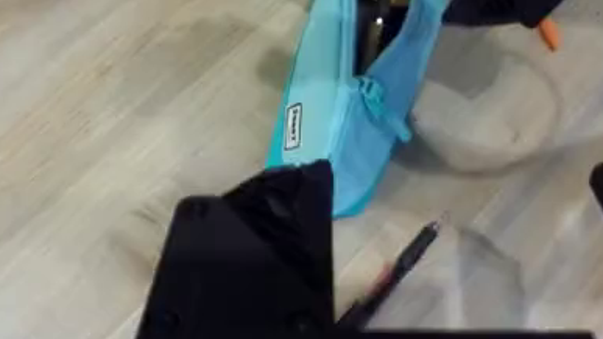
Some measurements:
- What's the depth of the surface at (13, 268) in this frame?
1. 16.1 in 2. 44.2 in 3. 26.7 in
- 1
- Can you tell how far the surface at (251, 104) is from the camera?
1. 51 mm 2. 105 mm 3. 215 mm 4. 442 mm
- 4
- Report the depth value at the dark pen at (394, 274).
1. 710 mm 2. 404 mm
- 2
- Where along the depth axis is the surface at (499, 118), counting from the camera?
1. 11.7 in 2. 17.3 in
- 2
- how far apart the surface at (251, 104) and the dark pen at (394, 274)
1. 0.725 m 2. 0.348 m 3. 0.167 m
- 3
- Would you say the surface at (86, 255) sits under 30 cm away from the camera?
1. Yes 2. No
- 2
